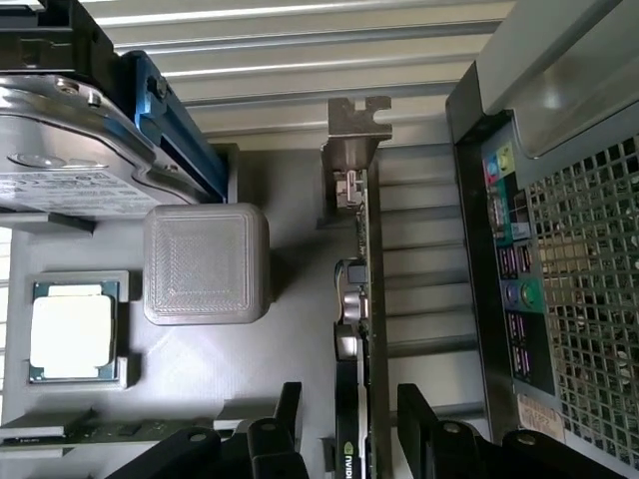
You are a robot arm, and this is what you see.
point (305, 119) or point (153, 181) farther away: Point (305, 119)
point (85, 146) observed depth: 0.113 m
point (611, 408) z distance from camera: 0.144 m
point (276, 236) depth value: 0.234 m
